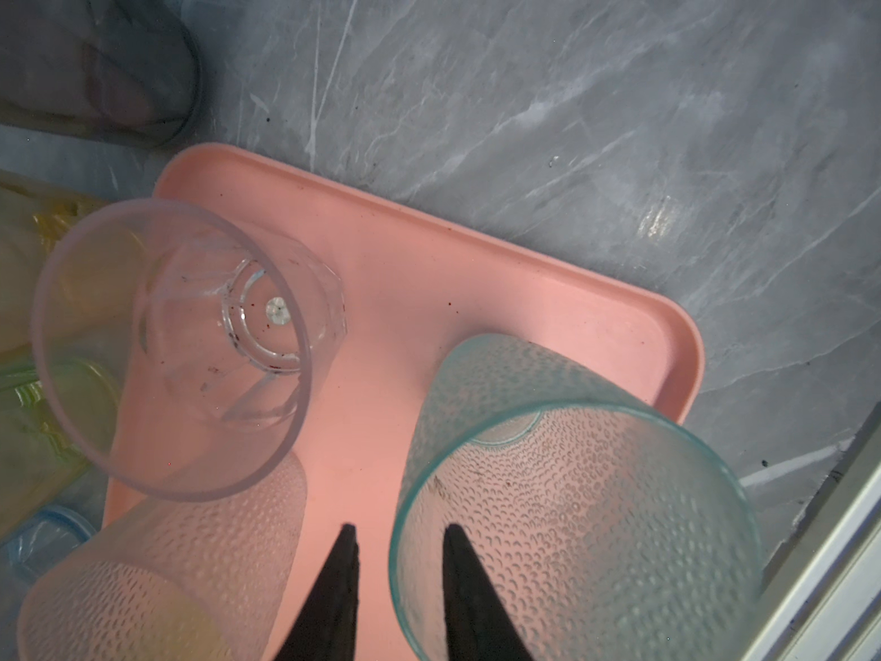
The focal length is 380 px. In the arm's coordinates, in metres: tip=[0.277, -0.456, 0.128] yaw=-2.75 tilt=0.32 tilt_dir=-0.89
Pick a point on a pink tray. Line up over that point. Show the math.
Pink tray: at (460, 280)
Spot straight below the gripper: (404, 546)
Offset right in the image: about 0.019 m
Offset up in the image: about 0.058 m
Image right, in the arm's axes = (cos(yaw), sin(yaw)) = (cos(-2.75), sin(-2.75)) = (-0.924, -0.382)
Image up, in the arm's axes = (-sin(yaw), cos(yaw)) = (0.382, -0.924)
Move = offset right * image right + offset up * image up = 0.019 * (-0.924, -0.382) + 0.058 * (0.382, -0.924) = (0.005, -0.061) m
New position = tip + move = (0.277, -0.456) + (0.005, -0.061) = (0.282, -0.517) m
Length of the move = sqrt(0.005^2 + (-0.061)^2) = 0.061 m
Already lined up (within 0.02 m)? 0.061 >= 0.02, so no
